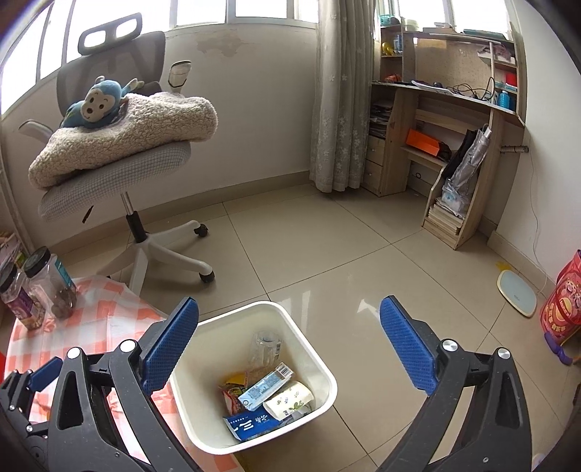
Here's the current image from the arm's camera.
What distance is the bin from the camera at? Give it in cm. If it isn't there, say 'null'. 36.7
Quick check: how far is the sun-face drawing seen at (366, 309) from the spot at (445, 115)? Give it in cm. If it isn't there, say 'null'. null
Is the spot at (361, 421) nearer than 100 centimeters to the camera or not? (Y/N) Y.
quick check: the spot at (301, 358) or the spot at (385, 76) closer to cam? spot at (301, 358)
